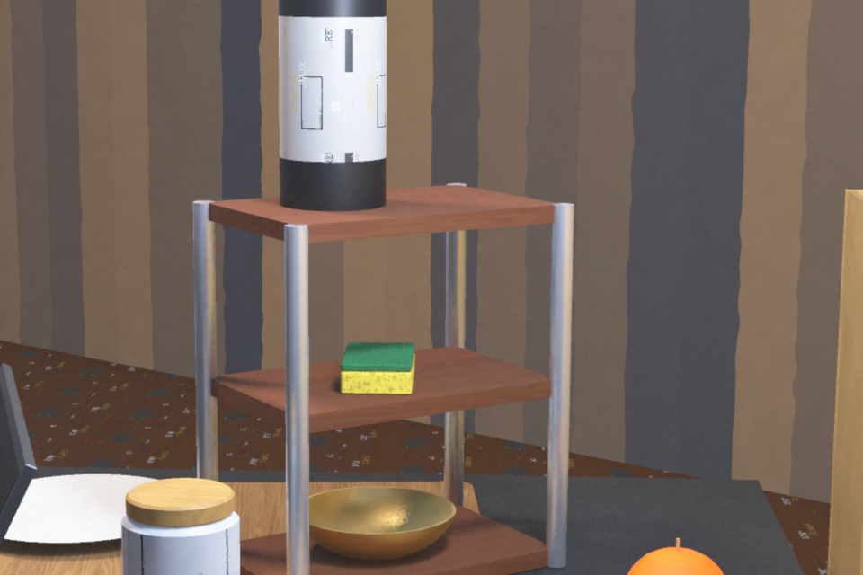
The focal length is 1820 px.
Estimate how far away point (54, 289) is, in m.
5.418
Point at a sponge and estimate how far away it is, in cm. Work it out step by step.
Position in the image: (378, 368)
Edges: (341, 368), (413, 368)
Apparent size = 413 - 341 = 72 px
Real size ~ 5.9 cm
Depth = focal length * real size / apparent size = 1820 * 5.9 / 72 = 149.1 cm
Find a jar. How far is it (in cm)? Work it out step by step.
Position in the image: (181, 528)
Edges: (121, 526), (239, 526)
Apparent size = 239 - 121 = 118 px
Real size ~ 8.3 cm
Depth = focal length * real size / apparent size = 1820 * 8.3 / 118 = 128.0 cm
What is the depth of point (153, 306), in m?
5.169
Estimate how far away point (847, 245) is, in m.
1.794
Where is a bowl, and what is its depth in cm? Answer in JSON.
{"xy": [378, 517], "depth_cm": 161.8}
